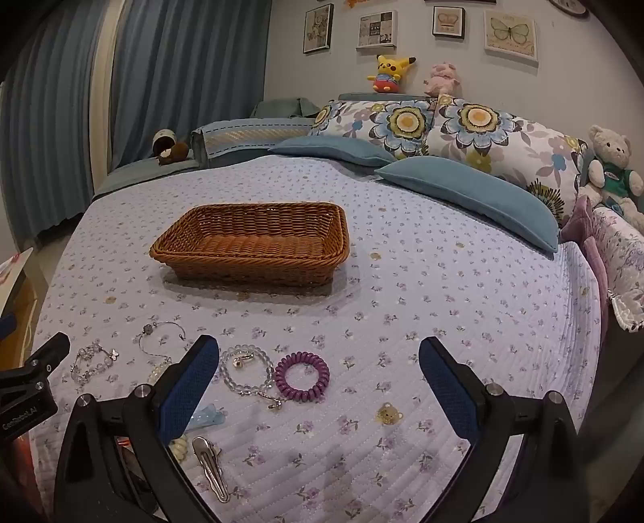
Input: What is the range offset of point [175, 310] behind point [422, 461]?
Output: 13.6 centimetres
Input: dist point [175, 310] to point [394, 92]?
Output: 143.4 centimetres
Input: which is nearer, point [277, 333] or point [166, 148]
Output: Point [277, 333]
